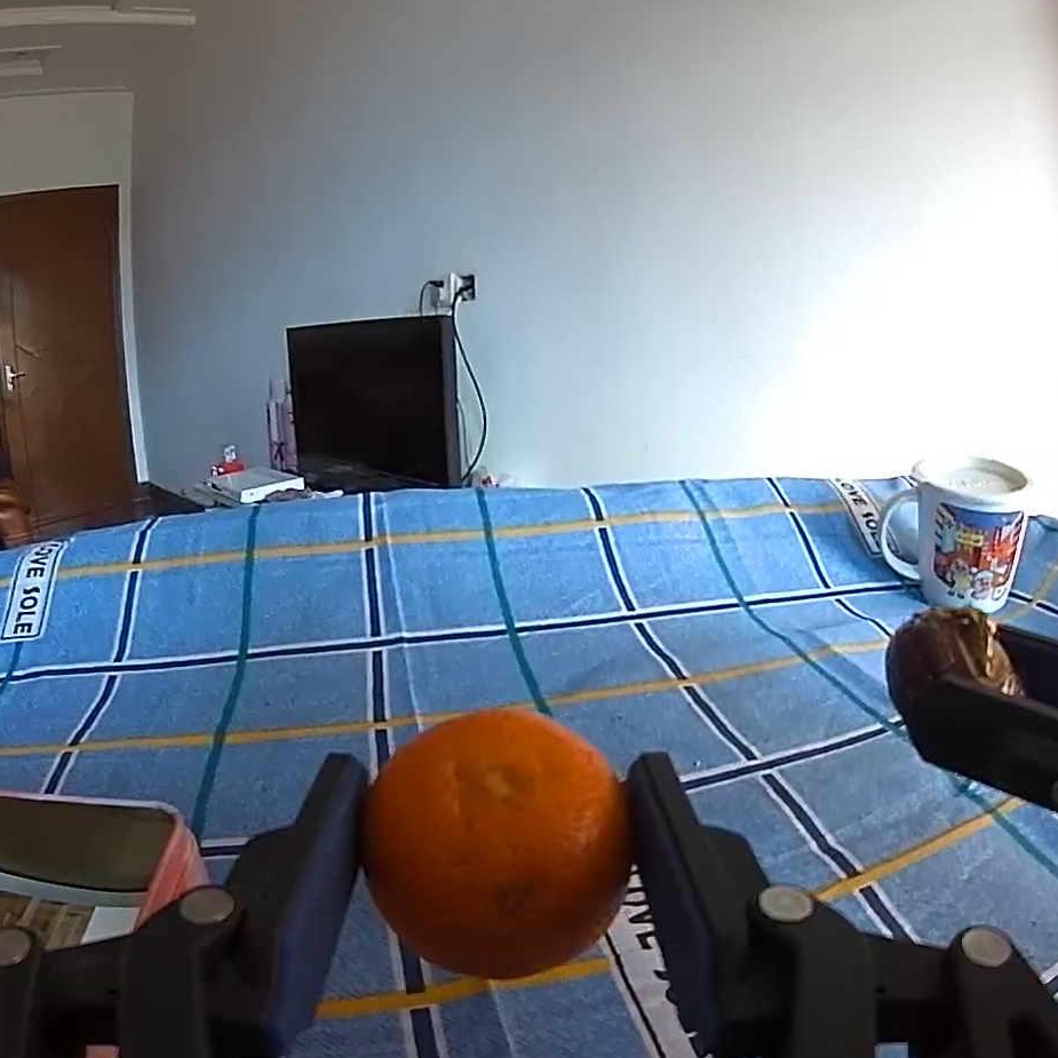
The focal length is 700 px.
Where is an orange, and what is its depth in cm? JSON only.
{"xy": [493, 820], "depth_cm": 9.8}
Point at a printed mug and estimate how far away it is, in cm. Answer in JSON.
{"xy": [970, 500], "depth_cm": 38.6}
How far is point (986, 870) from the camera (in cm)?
19.9
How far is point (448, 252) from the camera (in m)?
1.720
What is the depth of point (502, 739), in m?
0.110
